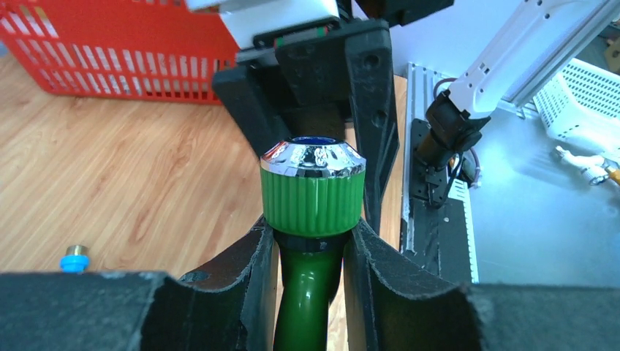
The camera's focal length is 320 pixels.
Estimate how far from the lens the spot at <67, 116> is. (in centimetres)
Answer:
48.0 cm.
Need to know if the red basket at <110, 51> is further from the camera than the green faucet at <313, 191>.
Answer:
Yes
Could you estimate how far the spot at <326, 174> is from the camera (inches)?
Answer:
It's about 4.2 in away.
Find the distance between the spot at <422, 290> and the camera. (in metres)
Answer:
Roughly 0.064 m.
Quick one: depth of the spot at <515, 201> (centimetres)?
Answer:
Its depth is about 60.4 cm.
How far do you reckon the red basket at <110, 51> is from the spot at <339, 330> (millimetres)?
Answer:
About 488 mm apart.
